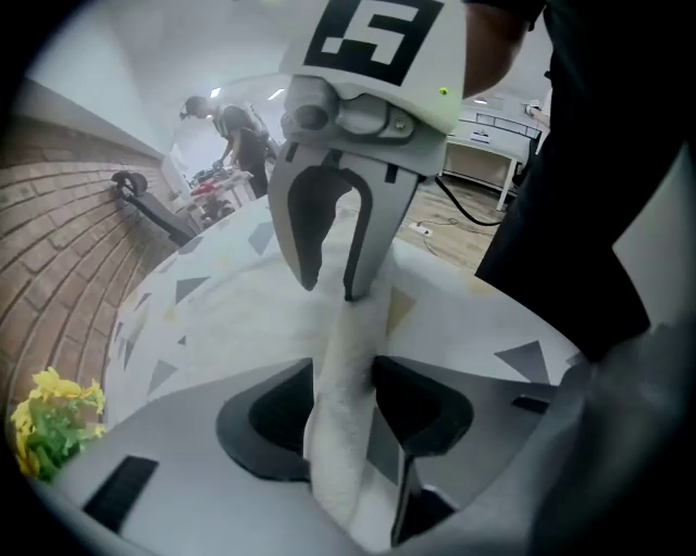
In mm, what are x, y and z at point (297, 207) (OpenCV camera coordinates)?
(-33, -51, 111)

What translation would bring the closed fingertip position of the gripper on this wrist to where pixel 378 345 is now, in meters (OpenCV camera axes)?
(0.019, -0.002, 0.007)

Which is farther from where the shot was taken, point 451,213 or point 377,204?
point 451,213

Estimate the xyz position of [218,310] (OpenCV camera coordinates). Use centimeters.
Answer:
(-16.4, 4.2, 18.2)

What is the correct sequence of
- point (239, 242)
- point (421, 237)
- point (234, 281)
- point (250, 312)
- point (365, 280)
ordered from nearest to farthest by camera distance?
point (365, 280), point (250, 312), point (234, 281), point (239, 242), point (421, 237)

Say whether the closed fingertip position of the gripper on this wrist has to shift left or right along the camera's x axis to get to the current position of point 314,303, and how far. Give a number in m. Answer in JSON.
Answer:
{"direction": "left", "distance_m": 0.038}

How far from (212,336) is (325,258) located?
17.0 centimetres

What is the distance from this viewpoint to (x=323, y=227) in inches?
5.59

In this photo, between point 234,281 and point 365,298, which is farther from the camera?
point 234,281

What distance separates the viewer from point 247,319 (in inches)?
6.53

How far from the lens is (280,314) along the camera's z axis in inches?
6.49

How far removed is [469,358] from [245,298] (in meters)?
0.24

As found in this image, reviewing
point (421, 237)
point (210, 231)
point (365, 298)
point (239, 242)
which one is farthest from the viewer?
point (421, 237)

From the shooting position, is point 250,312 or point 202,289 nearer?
point 250,312

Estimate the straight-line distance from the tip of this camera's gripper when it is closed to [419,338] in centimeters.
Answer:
5.9

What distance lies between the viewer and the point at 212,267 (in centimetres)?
24.7

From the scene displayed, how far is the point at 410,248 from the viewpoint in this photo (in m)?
0.20

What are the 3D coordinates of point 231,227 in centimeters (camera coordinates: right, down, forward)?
(-27.2, -12.4, 34.2)

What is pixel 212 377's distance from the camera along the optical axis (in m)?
0.12

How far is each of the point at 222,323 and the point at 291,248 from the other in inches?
5.56

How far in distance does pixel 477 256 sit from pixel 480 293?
134.1 cm

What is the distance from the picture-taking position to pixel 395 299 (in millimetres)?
156

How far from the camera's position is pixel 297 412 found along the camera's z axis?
6.5cm

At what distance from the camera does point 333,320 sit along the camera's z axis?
5.99 inches

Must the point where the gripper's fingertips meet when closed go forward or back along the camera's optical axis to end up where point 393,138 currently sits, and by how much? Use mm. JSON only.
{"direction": "back", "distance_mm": 41}

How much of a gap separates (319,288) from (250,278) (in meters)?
0.11

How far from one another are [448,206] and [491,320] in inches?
79.29
